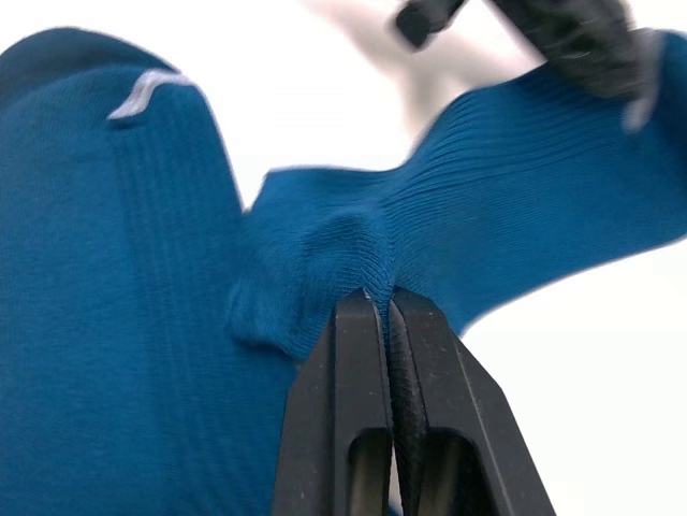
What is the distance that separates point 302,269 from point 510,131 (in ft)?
0.296

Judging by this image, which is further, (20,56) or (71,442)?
(20,56)

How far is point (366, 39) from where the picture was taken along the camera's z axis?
187 millimetres

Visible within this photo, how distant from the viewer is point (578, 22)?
0.136 m

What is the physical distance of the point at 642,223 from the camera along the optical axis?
0.148 metres

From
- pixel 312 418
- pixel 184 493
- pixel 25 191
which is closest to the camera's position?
pixel 312 418

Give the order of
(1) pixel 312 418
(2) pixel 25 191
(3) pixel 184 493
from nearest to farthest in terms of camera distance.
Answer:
(1) pixel 312 418 < (3) pixel 184 493 < (2) pixel 25 191

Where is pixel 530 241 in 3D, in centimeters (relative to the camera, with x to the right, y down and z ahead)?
(6.2, -0.5, 13.7)

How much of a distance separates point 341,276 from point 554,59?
4.52 inches

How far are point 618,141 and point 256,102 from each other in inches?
5.44

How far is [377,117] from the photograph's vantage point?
0.167m

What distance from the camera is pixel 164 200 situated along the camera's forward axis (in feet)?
0.418

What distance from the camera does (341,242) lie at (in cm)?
10.9

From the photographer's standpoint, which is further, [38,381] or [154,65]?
[154,65]

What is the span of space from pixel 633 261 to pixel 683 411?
0.049m

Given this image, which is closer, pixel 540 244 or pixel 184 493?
pixel 184 493

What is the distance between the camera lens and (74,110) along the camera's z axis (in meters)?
0.132

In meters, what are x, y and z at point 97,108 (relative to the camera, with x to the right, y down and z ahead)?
(-0.079, -0.048, 0.134)

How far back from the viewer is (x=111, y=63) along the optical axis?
0.140m

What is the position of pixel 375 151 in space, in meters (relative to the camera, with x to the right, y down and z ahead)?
(0.012, -0.040, 0.158)

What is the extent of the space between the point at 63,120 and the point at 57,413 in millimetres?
88

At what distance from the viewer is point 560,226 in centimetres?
14.2

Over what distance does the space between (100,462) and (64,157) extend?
0.292 feet
